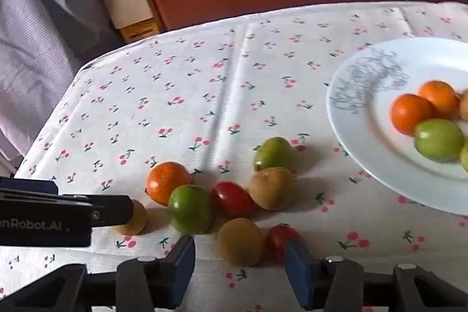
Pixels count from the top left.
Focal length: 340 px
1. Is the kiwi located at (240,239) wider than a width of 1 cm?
yes
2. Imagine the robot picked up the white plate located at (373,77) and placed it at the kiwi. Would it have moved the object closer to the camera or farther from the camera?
closer
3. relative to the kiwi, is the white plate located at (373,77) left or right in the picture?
right
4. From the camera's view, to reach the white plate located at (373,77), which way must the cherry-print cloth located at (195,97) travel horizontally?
right
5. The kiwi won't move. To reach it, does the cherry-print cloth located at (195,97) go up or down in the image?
down
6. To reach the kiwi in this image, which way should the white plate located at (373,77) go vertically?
down
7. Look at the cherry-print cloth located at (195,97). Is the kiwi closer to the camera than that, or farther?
closer
